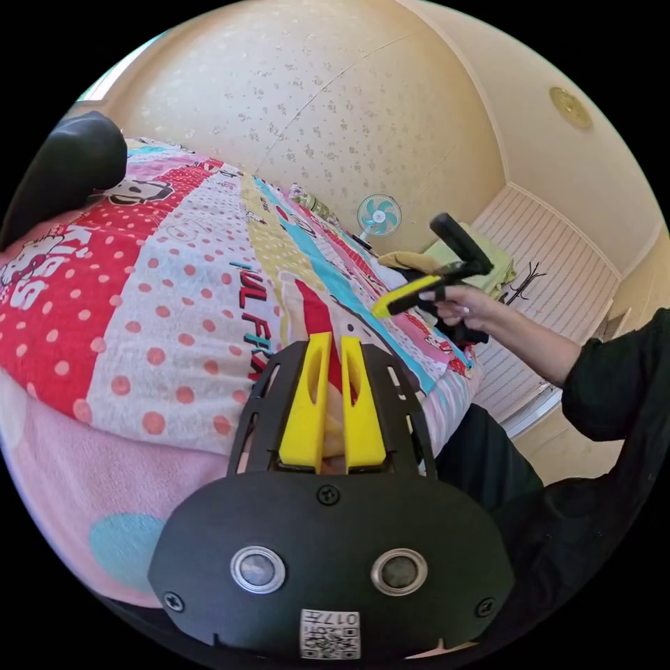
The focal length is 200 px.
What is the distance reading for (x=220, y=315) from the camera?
12.7 centimetres

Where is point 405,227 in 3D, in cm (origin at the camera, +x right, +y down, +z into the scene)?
(79.6, -135.7, 204.5)

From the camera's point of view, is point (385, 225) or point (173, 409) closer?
point (173, 409)

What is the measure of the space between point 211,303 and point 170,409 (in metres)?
0.089

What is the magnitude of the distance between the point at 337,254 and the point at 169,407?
0.698 metres

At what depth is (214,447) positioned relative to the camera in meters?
0.074

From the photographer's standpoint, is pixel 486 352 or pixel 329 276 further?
pixel 486 352

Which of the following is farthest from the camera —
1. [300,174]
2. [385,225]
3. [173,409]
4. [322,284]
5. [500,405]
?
[500,405]

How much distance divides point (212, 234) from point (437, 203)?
265.6cm

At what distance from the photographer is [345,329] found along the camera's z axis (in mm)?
200

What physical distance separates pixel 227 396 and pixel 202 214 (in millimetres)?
311

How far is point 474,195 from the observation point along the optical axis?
186.4 cm

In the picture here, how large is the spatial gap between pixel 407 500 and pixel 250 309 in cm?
16.1

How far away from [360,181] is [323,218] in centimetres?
58.9

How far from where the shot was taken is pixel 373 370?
97mm

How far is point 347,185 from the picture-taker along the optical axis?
1.456 metres

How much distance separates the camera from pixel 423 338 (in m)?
0.544

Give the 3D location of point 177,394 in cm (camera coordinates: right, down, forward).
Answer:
(-7.8, 2.5, 7.4)

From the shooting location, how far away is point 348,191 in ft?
4.951

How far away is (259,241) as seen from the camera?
10.92 inches

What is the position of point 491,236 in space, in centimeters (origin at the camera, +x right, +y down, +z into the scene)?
(219.1, -151.4, 207.3)

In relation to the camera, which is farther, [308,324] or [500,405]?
[500,405]

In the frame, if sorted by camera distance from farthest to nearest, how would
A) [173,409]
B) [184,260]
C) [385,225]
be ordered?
[385,225]
[184,260]
[173,409]
